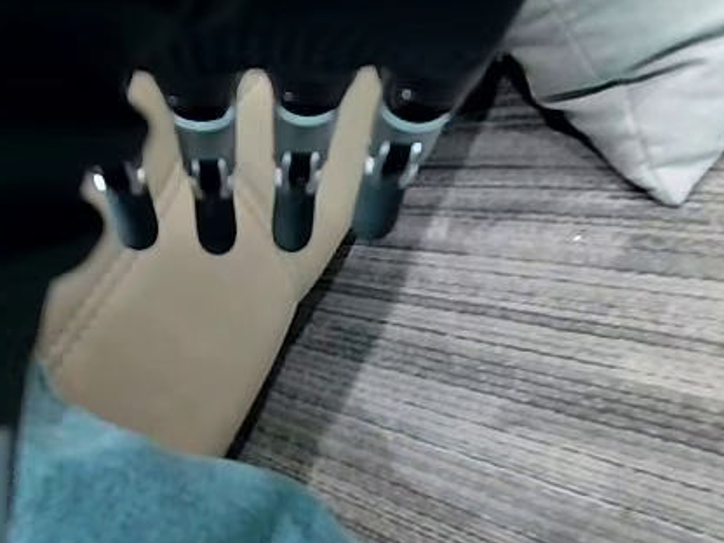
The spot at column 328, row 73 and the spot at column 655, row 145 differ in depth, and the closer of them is the spot at column 328, row 73.
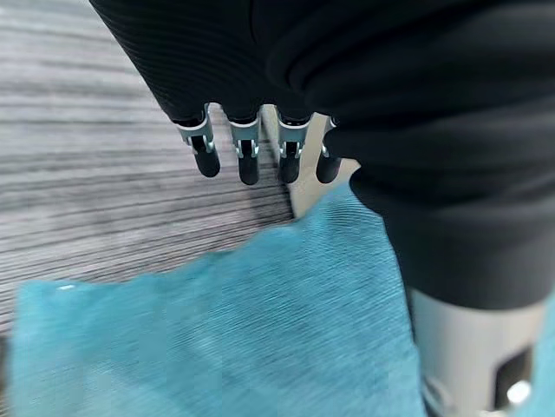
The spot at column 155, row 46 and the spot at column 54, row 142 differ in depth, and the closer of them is the spot at column 155, row 46.
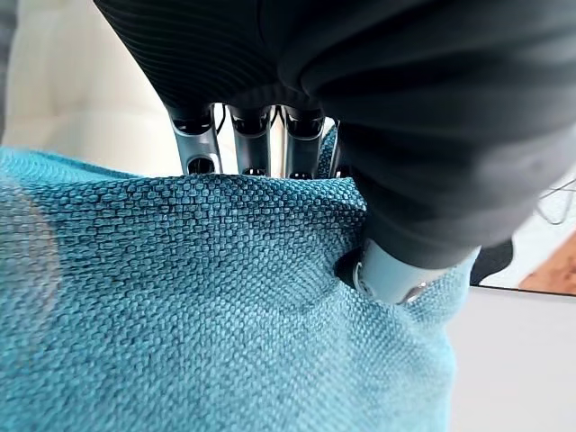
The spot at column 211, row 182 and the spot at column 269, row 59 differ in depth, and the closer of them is the spot at column 269, row 59.
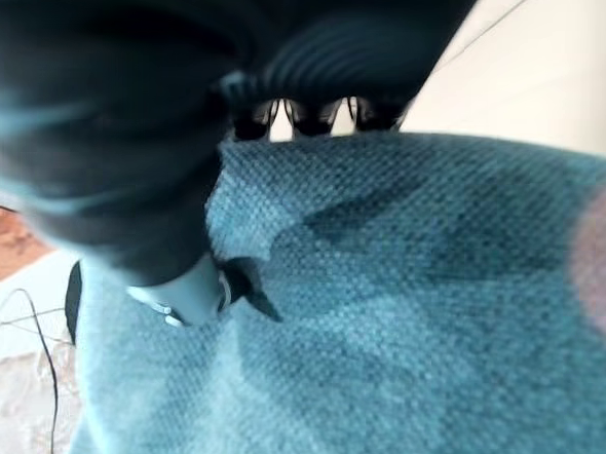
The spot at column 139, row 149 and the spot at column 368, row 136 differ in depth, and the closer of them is the spot at column 139, row 149.
